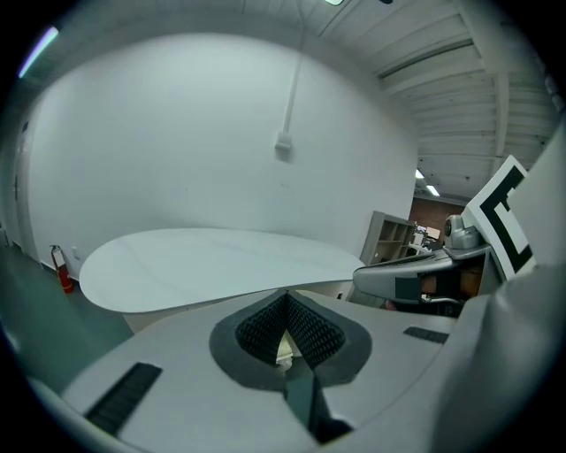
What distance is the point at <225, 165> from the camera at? 0.648 m.
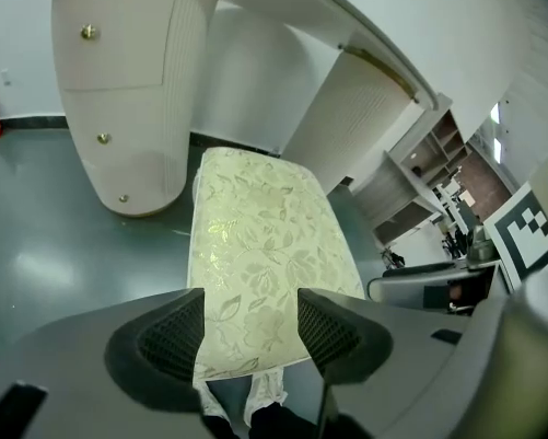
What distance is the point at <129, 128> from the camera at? 0.243 m.
